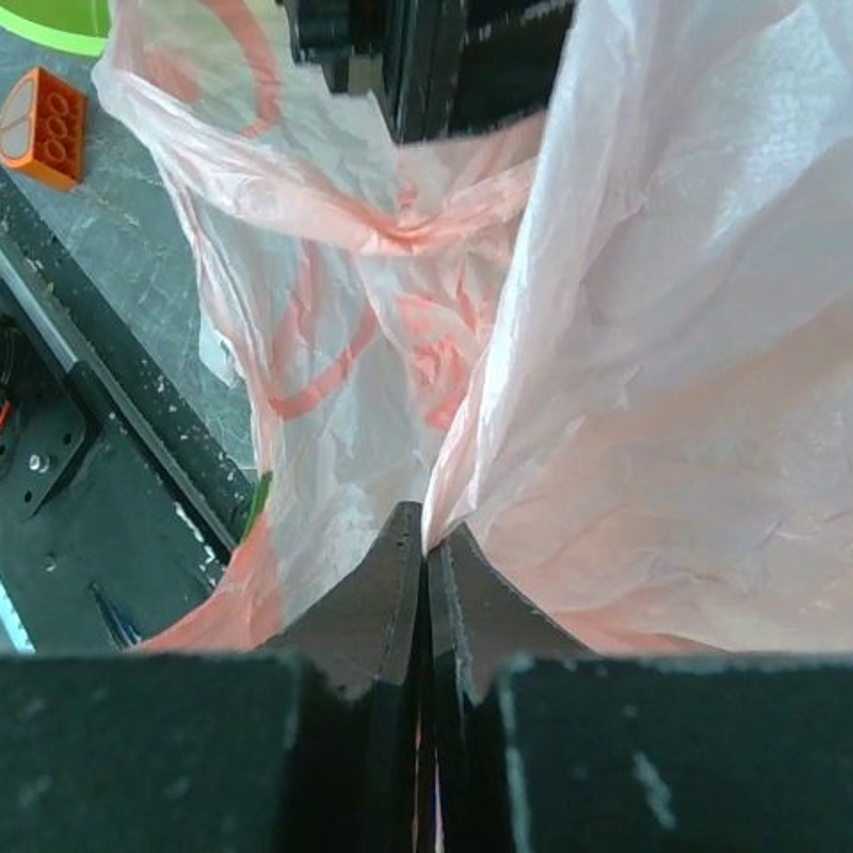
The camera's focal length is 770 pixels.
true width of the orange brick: 5.0 cm
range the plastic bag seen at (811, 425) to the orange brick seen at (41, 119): 44.3 cm
